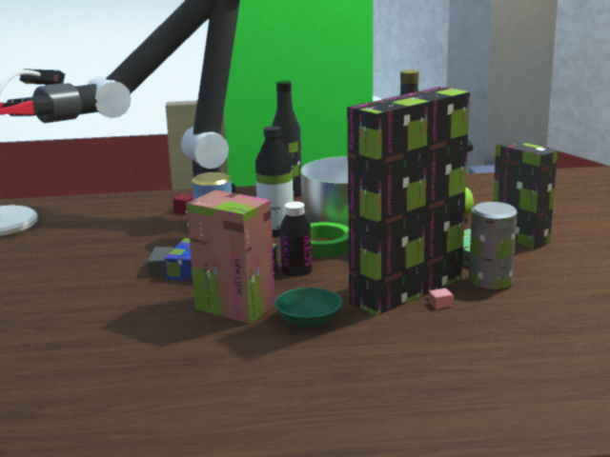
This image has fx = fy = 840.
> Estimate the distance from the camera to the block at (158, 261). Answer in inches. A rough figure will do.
53 inches.
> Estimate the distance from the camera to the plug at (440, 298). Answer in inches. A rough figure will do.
48 inches.
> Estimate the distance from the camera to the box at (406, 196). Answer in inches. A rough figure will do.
46 inches.
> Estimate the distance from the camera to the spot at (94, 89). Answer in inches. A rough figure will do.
57 inches.
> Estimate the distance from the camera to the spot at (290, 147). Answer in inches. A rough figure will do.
66 inches.
